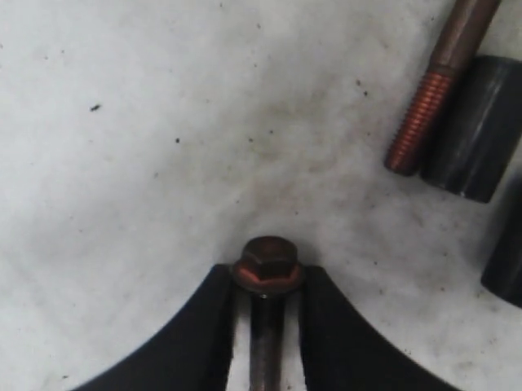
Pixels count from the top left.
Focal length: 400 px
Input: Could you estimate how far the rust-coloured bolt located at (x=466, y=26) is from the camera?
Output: It's 9.6 cm away.
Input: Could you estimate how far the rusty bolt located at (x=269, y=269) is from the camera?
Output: It's 10.6 cm away.
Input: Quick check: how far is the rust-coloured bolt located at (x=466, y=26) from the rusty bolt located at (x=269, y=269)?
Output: They're about 7.6 cm apart.
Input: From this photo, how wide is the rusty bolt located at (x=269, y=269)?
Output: Around 1.9 cm, I'd say.
